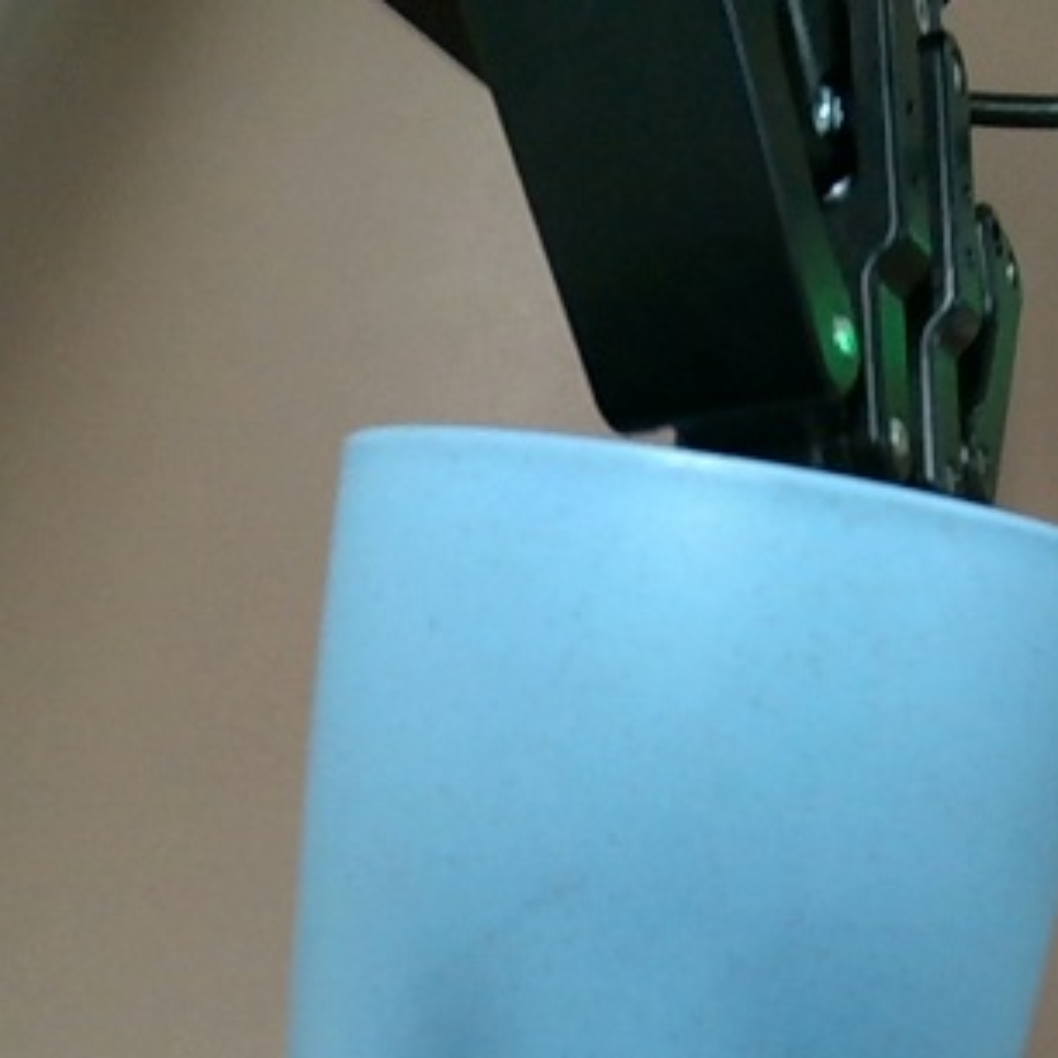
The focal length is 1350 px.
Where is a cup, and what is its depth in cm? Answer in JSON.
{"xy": [700, 745], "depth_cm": 10.3}
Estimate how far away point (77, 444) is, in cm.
56.8
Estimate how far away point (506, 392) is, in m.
0.60
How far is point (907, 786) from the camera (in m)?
0.11
